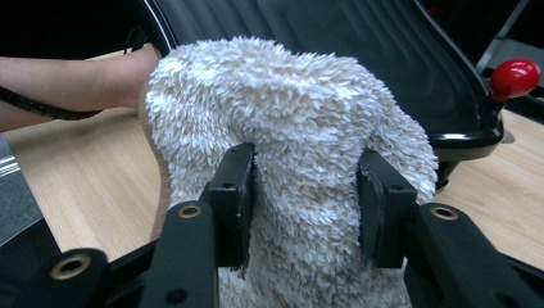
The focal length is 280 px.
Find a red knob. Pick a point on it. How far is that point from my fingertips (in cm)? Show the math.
Where the fingertips would meet: at (293, 169), depth ≈ 11.2 cm
Red knob: at (513, 77), depth ≈ 18.2 cm
Forward = object depth - fingertip depth = 18.2 - 11.2 = 7.0 cm
Right of the fingertips ≈ 15.0 cm
Down from the fingertips ≈ -5.6 cm
Distance = sqrt(forward^2 + right^2 + down^2) = sqrt(7.0^2 + 15.0^2 + (-5.6)^2) = 17.5 cm
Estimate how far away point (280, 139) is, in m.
0.093
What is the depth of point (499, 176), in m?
0.349
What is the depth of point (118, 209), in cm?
27.1
